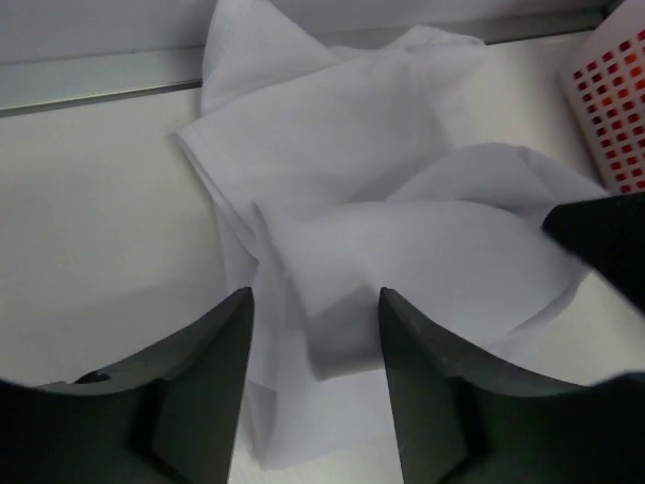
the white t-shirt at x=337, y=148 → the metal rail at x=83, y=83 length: 13.0 centimeters
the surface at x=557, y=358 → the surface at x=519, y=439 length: 28.5 centimeters
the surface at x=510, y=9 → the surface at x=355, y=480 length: 38.5 centimeters
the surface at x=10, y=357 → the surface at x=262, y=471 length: 11.7 centimeters
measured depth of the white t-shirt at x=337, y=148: 23.3 centimeters
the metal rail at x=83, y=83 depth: 19.6 centimeters
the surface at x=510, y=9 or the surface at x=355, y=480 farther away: the surface at x=510, y=9
